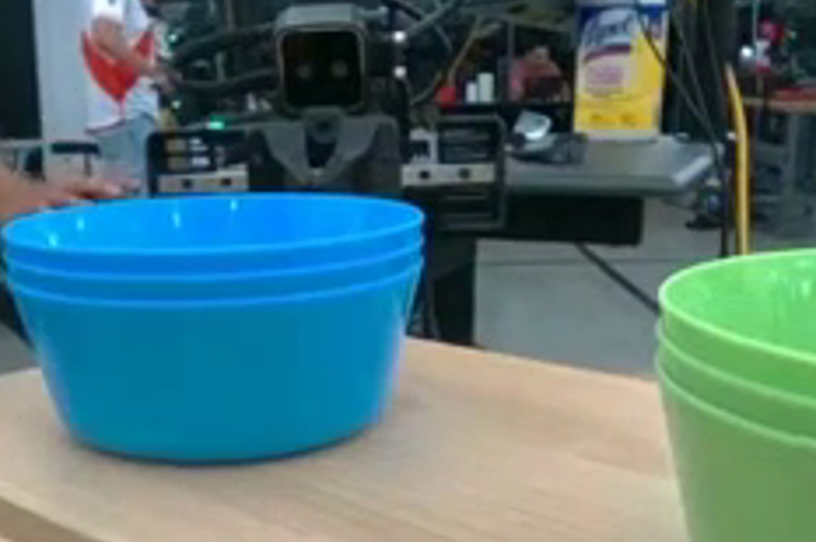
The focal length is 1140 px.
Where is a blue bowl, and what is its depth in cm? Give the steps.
Position in the image: (190, 382)
Endpoints: (44, 376), (394, 360)
Span in the image = sqrt((394 - 44)^2 + (376 - 360)^2) = 350 px
Physical span ≈ 9.6 cm
Distance from the camera = focal length * physical span / span in the image = 1140 * 9.6 / 350 = 31.3 cm
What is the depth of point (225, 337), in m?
0.281
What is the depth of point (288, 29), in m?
0.558
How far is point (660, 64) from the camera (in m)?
1.397
